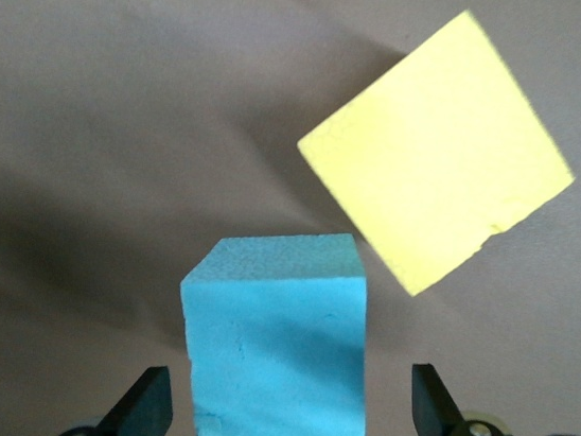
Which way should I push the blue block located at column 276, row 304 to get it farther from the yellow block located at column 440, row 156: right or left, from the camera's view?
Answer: Left.
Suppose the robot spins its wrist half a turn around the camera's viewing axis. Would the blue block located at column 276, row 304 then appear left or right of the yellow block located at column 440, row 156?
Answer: Right.
